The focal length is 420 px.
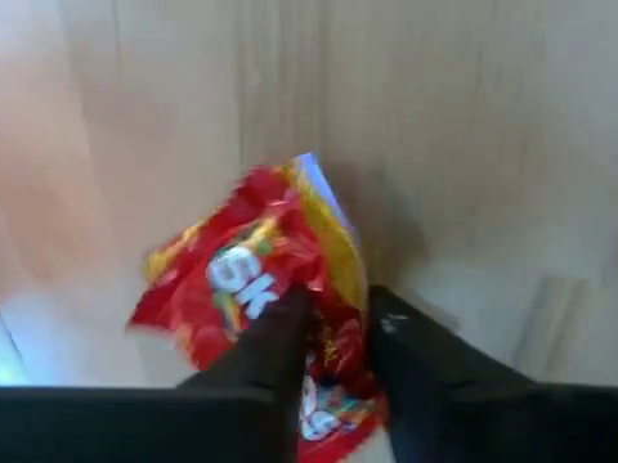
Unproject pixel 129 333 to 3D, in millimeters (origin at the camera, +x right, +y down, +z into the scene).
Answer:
(-66, 38, 151)

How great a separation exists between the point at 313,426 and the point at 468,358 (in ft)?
0.14

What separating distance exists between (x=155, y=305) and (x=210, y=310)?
0.053 ft

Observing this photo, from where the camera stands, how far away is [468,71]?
0.270 feet

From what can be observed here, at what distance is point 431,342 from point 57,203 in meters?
0.12

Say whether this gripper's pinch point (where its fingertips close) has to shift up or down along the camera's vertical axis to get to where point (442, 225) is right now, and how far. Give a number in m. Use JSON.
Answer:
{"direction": "up", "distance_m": 0.021}

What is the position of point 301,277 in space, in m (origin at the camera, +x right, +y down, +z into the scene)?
(-0.002, 0.010, 0.094)

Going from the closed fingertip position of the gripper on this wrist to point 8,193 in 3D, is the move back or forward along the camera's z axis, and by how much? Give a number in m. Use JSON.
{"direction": "forward", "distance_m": 0.025}

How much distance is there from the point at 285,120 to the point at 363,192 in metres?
0.03

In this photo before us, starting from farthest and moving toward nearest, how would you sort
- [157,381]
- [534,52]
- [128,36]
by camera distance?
1. [157,381]
2. [128,36]
3. [534,52]

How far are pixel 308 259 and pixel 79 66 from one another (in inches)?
3.04

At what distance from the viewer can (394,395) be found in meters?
0.08

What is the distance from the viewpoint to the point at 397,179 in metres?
0.10

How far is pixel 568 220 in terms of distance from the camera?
9.0 cm

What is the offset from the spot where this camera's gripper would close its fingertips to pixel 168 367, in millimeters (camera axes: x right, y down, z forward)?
(-61, 31, 45)

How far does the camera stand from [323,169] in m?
0.10

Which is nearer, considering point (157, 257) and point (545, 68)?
point (545, 68)

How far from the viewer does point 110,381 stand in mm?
170

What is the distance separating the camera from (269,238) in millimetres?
96

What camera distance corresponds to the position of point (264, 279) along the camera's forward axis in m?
0.10

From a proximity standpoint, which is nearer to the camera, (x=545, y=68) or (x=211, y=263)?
(x=545, y=68)

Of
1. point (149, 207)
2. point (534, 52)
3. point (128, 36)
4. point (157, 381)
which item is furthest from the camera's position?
point (157, 381)

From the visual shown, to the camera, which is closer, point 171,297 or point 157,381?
point 171,297

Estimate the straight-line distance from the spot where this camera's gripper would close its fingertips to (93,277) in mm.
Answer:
89

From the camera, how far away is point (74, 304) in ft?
0.50

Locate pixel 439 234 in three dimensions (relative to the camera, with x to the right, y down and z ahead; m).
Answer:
(0.031, 0.001, 0.100)

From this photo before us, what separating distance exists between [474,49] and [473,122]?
1.4 centimetres
